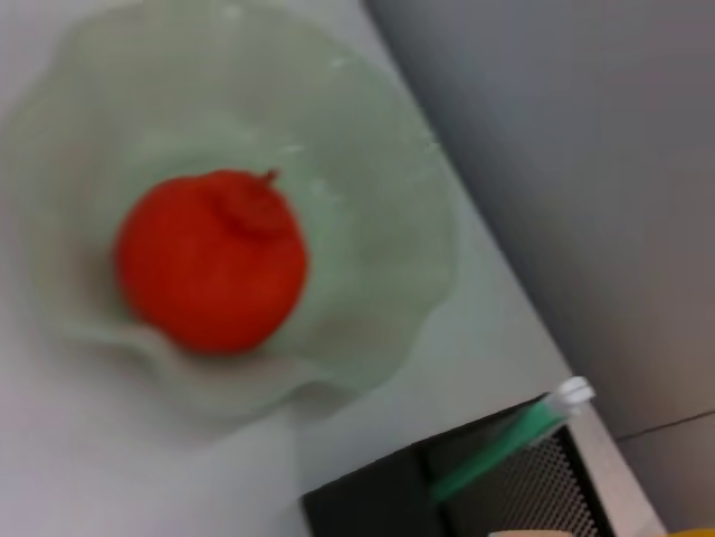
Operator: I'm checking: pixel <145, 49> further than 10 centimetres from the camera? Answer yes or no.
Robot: yes
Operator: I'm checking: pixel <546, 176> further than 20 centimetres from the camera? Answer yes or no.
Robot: yes
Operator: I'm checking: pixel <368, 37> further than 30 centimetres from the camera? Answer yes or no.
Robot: yes
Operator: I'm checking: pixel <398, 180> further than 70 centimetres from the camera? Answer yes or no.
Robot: no
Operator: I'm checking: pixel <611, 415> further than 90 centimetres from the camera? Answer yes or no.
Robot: no
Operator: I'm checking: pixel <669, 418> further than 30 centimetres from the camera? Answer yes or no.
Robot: yes
